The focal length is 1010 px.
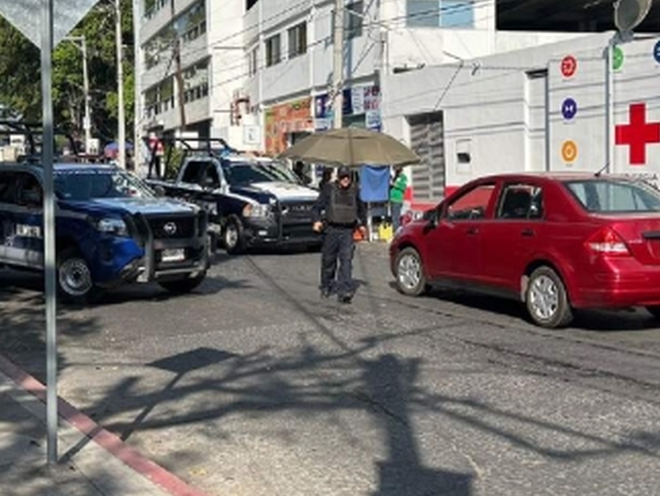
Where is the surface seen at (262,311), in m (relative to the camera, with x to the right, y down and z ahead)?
(-0.78, 0.73, 11.70)

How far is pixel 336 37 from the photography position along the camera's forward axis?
24632mm

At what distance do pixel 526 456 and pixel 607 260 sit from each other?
4.14 m

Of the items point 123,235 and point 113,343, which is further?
point 123,235

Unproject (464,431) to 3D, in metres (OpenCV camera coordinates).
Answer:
(0.85, 1.16, 6.47)

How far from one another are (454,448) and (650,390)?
7.05ft

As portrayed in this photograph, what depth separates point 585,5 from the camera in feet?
117

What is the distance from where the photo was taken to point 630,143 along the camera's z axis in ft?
64.2

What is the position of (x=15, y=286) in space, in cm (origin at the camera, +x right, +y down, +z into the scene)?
(-445, 54, 1426)

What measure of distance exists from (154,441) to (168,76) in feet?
170

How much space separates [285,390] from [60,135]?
45.6 m

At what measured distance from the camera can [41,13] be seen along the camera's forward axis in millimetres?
5440

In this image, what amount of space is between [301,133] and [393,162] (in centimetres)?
1689

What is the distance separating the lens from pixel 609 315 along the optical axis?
37.1 feet

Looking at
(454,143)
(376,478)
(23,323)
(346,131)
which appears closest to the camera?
(376,478)

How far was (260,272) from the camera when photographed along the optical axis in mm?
15852

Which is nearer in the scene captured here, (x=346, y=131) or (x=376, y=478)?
(x=376, y=478)

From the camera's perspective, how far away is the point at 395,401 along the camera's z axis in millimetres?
7284

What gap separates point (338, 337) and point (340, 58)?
1604 cm

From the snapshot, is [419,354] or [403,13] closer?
[419,354]

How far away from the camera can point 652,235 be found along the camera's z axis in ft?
32.1

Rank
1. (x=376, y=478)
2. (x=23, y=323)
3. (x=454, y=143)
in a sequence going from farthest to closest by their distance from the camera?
1. (x=454, y=143)
2. (x=23, y=323)
3. (x=376, y=478)

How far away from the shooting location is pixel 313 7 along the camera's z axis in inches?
1326
